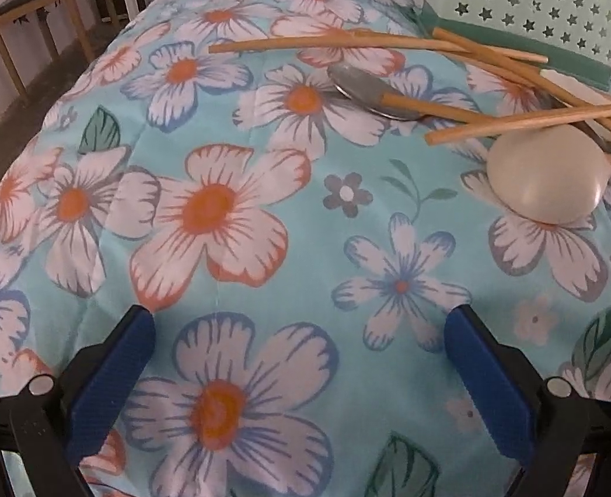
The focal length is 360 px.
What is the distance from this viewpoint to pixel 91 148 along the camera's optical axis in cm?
14.0

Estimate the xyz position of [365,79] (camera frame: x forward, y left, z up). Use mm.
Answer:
(161, -30, 82)

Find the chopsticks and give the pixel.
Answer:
[529, 121]

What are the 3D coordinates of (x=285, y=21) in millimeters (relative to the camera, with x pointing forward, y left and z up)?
(180, 11, 133)

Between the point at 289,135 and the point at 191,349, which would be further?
the point at 289,135

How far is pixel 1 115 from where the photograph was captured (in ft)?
3.137

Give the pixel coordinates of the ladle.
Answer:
[549, 183]

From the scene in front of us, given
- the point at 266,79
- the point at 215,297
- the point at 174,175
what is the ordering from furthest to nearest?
the point at 266,79 → the point at 174,175 → the point at 215,297

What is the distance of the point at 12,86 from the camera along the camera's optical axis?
0.956m

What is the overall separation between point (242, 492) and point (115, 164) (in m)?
0.132

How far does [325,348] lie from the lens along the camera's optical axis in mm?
102

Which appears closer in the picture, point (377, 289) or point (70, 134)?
point (377, 289)

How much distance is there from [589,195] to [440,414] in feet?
0.367

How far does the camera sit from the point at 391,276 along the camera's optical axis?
11.2 cm

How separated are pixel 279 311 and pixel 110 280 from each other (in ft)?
0.196

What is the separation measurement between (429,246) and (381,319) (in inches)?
1.24

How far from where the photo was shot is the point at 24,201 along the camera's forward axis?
12.9 cm

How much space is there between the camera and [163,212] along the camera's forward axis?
0.406 feet

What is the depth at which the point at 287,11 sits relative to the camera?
0.623 ft

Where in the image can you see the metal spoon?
(363,91)
